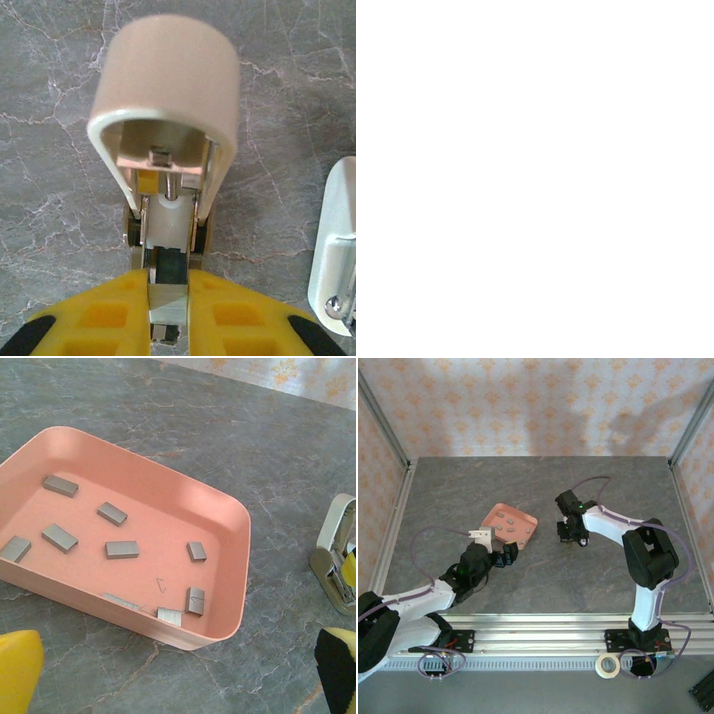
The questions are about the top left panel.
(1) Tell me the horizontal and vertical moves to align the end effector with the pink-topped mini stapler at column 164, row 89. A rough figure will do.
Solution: Left: 0 centimeters, up: 7 centimeters.
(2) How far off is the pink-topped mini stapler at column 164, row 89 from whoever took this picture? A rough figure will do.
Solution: 4 centimeters.
